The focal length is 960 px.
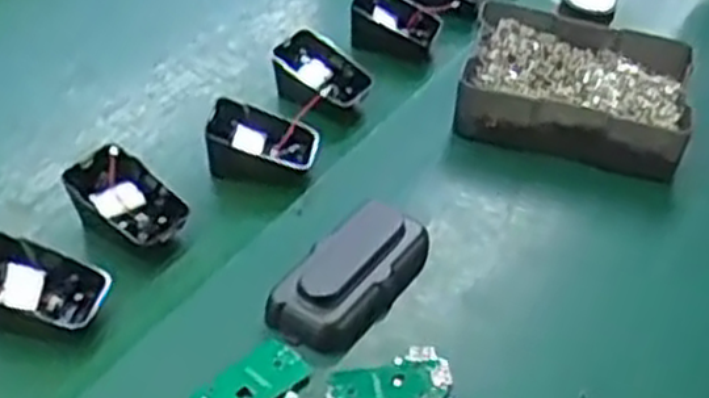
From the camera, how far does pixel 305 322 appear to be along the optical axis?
526 mm

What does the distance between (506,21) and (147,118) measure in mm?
269

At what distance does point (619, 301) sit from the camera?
0.610 meters

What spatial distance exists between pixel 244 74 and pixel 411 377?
32.1 centimetres

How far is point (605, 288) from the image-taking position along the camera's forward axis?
612 mm

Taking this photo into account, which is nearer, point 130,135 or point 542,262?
point 542,262

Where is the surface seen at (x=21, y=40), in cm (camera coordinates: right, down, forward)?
(-25.6, -12.3, 77.6)

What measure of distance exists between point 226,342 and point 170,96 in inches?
9.16

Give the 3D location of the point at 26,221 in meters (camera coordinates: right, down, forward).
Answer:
(-0.204, 0.014, 0.625)

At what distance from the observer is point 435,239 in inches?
23.48

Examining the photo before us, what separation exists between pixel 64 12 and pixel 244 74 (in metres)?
0.171

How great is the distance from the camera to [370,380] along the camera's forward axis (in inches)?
19.86

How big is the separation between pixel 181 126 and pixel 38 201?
10.8 cm

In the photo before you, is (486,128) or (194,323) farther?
(486,128)

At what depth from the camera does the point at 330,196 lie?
625 millimetres

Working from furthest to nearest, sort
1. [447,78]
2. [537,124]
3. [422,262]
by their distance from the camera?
[447,78] > [537,124] > [422,262]

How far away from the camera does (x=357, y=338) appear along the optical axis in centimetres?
53.2

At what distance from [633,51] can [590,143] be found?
11.4cm

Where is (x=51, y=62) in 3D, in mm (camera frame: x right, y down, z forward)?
(-224, -102, 745)

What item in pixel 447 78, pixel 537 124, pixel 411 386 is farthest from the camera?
pixel 447 78

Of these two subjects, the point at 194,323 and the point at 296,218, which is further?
the point at 296,218

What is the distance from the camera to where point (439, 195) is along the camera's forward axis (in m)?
0.633

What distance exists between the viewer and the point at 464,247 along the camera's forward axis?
0.594 meters
